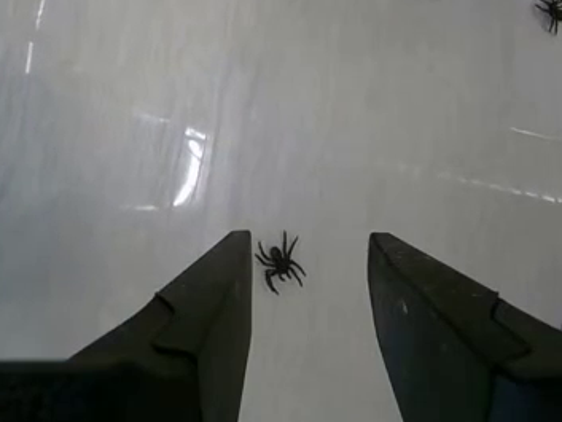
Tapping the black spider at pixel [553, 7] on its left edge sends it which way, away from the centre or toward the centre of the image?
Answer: away from the centre
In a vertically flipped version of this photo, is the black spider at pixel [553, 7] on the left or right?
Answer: right
